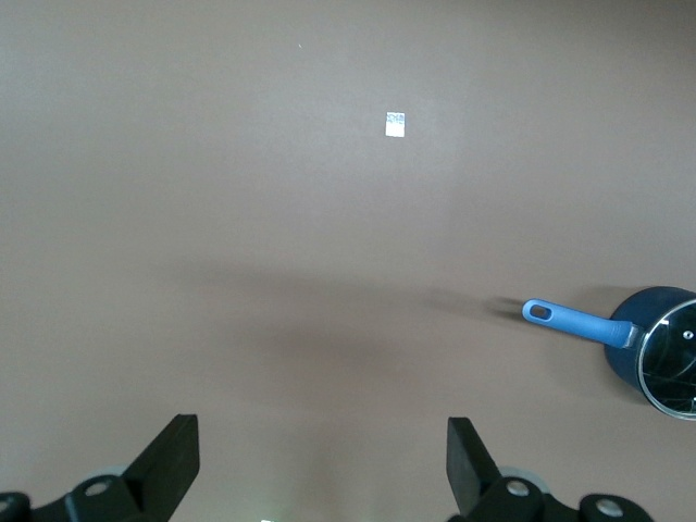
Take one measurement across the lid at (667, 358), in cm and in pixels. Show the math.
Actual size ~ 13.5 cm
Edge pixels: (667, 313), (667, 412)
Size in the image = 412 - 313 = 99 px
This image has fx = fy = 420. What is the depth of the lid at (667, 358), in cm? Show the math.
Distance = focal length * actual size / size in the image = 420 * 13.5 / 99 = 57.3 cm
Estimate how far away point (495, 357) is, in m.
0.629
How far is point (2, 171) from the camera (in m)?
0.573
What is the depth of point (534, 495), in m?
0.101
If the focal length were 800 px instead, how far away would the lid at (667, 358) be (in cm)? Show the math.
Distance = focal length * actual size / size in the image = 800 * 13.5 / 99 = 109.1 cm
